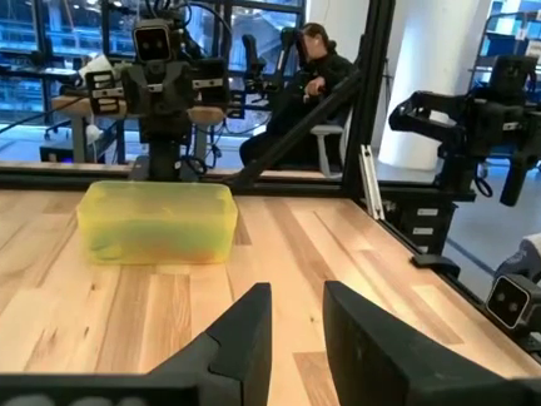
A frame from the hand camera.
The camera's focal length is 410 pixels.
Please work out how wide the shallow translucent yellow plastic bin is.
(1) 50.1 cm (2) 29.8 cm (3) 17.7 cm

3

